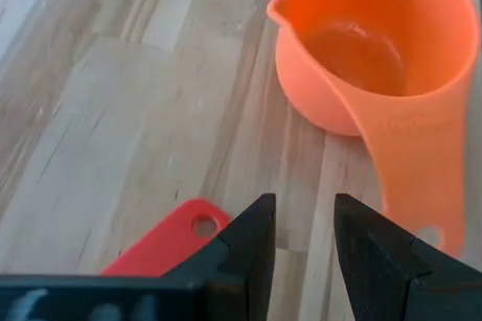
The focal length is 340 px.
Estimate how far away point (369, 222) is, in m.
0.08
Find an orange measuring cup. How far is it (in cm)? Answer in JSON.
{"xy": [374, 17], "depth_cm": 18.6}
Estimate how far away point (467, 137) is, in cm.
18.8
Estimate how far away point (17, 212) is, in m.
0.14
